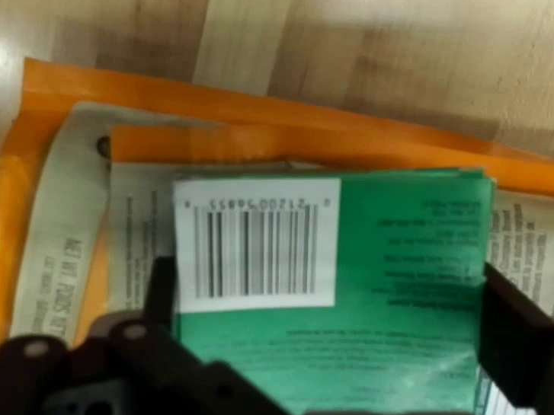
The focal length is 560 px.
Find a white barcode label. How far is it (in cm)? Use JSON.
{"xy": [254, 224], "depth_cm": 14.6}
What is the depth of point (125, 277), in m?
0.167
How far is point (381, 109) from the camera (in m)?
0.198
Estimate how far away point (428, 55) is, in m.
0.191
